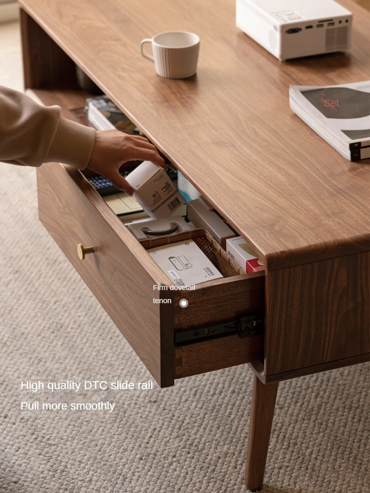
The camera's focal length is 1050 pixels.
Prompt: Would you say the white ceramic mug or the red and white box near x=243, y=254 is farther from the camera?
Response: white ceramic mug

Prompt: Tell me how wide the white ceramic mug is. [meters] Just the number.
Response: 0.11

Prompt: Find the distance between the woven rattan basket near x=205, y=248 and the white ceramic mug near x=173, y=54. [meters] Just the number.
Response: 0.43

